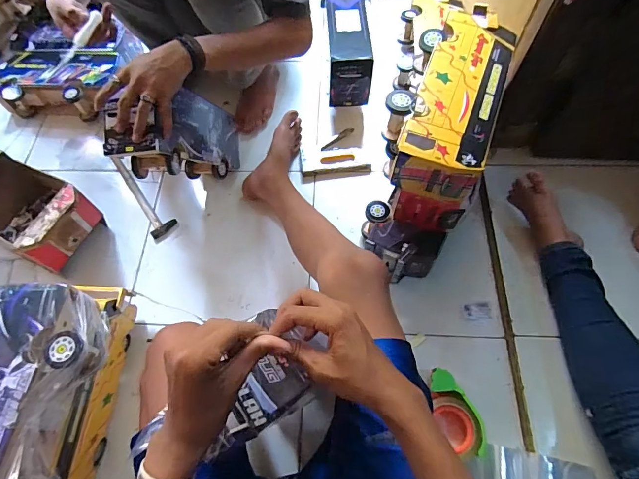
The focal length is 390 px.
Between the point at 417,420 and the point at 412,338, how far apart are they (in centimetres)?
45.2

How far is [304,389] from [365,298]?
0.149 metres

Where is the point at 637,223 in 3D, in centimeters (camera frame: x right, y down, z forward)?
(65.9, -3.4, 83.0)

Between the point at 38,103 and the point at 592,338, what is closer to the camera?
the point at 592,338

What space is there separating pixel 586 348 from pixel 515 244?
225 millimetres

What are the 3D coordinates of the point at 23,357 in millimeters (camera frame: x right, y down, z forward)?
(-416, 165, 539)

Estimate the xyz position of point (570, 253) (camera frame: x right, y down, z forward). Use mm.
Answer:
(457, 25, 728)

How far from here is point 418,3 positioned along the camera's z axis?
1070 millimetres

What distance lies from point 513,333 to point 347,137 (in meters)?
0.584

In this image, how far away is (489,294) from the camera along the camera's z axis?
81.6cm

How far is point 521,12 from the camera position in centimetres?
74.0

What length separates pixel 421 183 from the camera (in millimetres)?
659

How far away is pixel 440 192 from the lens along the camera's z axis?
2.160 ft

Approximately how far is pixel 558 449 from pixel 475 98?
60.4 cm

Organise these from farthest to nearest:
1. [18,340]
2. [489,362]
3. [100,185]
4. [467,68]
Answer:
[100,185] > [489,362] > [467,68] > [18,340]

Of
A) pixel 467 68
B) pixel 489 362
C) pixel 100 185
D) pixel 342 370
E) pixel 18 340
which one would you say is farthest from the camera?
pixel 100 185

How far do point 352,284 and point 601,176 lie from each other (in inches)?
26.37

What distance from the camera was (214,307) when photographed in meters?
0.853

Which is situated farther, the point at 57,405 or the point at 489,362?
the point at 489,362

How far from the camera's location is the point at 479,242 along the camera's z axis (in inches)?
33.42

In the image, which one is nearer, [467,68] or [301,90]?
[467,68]

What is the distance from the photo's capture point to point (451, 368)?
30.28 inches

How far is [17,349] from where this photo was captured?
0.540m
